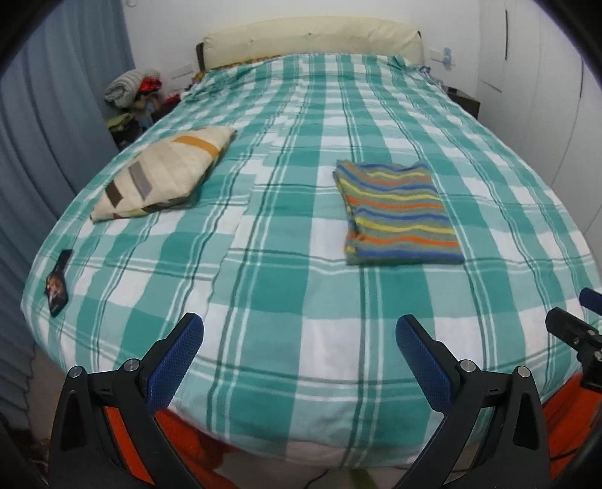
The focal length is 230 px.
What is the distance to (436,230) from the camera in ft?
1.022

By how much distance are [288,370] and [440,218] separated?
0.314 meters

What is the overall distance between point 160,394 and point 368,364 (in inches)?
8.75

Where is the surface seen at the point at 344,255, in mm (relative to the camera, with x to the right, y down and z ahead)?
(67, 6, 328)

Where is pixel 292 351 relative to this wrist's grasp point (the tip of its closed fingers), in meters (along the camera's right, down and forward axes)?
(-0.006, 0.077, 0.116)

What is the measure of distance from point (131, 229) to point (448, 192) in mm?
665

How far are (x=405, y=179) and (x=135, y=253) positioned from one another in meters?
0.537

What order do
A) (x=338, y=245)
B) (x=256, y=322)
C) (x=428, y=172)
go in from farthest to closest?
(x=428, y=172) > (x=338, y=245) > (x=256, y=322)

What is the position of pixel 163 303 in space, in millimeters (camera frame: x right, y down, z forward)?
(-195, 76, 295)

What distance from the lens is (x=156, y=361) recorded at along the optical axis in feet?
0.217

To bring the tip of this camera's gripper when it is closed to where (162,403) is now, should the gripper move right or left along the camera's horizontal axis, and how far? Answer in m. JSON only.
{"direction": "left", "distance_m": 0.048}

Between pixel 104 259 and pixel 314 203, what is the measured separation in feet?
1.465

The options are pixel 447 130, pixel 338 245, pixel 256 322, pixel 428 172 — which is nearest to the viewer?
pixel 256 322

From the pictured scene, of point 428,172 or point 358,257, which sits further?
point 428,172

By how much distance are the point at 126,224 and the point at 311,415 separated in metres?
0.517

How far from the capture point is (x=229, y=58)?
1173mm

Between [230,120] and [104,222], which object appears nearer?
[104,222]

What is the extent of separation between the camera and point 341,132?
1.910 ft

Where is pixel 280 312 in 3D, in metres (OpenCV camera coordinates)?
(-0.021, 0.075, 0.280)

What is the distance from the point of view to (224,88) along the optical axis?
114.2 centimetres

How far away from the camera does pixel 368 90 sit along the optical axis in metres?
0.937

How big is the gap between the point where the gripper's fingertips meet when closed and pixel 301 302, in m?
0.158

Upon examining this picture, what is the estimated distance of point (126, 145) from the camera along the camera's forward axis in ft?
4.244

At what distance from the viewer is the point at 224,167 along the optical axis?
503mm

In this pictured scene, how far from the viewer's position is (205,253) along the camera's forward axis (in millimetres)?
346

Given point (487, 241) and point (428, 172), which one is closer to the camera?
point (487, 241)

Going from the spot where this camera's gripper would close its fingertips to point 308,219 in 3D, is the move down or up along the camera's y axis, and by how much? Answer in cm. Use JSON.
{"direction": "up", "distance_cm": 8.7}
